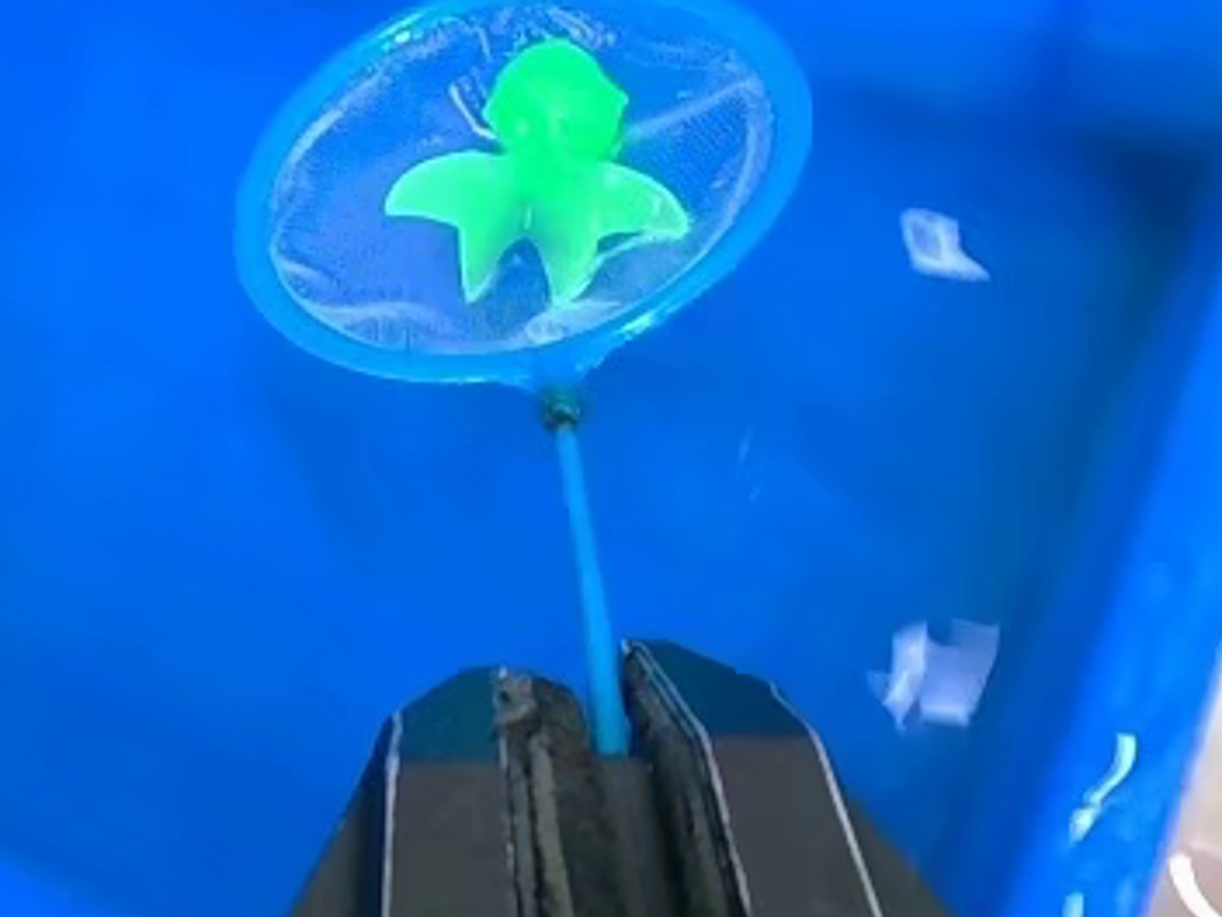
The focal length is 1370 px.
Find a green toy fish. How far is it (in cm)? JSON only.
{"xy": [557, 192], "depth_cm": 17.5}
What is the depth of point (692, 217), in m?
0.170
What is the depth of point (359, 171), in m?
0.183
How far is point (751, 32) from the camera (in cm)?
17.3
